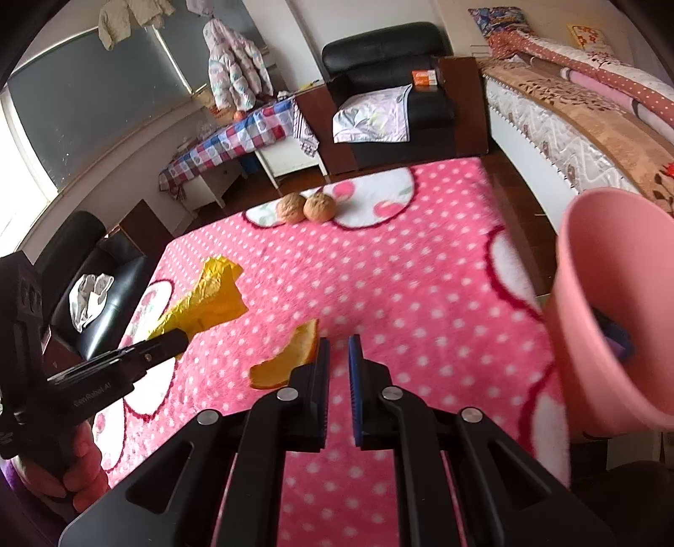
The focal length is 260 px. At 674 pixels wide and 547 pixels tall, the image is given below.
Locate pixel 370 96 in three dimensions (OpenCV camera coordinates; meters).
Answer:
(0.170, -0.952, 1.121)

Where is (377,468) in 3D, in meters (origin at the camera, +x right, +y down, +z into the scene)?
(0.023, 0.111, 0.120)

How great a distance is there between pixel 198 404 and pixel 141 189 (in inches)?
77.26

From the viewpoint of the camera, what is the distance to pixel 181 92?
1.585m

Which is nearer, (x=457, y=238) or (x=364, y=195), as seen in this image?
(x=457, y=238)

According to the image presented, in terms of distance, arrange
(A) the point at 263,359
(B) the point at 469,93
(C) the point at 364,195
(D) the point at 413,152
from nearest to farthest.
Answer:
(A) the point at 263,359 → (C) the point at 364,195 → (B) the point at 469,93 → (D) the point at 413,152

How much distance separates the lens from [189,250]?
0.372 m

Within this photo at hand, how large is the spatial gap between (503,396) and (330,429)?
10.9 cm

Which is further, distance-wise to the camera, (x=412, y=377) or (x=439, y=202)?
(x=439, y=202)

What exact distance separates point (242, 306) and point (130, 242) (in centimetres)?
107.5

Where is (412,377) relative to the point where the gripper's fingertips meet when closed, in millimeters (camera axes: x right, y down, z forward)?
(46, 27, 22)

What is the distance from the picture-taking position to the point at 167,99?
147.1cm

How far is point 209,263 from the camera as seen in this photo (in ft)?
0.581

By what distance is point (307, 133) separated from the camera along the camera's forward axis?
3.931 feet

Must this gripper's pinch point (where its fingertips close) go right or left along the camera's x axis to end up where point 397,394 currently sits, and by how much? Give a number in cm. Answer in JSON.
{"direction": "right", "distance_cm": 1.9}

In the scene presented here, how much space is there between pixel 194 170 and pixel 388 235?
5.911 ft

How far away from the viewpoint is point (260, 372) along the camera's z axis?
172mm

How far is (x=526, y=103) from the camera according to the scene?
1.688ft

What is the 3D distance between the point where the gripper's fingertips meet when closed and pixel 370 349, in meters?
0.052

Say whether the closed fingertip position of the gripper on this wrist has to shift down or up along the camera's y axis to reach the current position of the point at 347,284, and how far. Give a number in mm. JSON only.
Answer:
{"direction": "up", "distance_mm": 31}

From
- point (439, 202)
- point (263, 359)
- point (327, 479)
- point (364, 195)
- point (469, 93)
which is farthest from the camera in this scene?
point (469, 93)

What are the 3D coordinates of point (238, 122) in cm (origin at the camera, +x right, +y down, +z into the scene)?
(-58.9, -91.9, 125.5)

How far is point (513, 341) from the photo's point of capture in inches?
5.17

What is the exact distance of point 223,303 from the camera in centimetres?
16.8

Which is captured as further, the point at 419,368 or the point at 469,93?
the point at 469,93

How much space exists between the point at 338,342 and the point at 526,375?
0.133 metres

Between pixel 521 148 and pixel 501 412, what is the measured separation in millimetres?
997
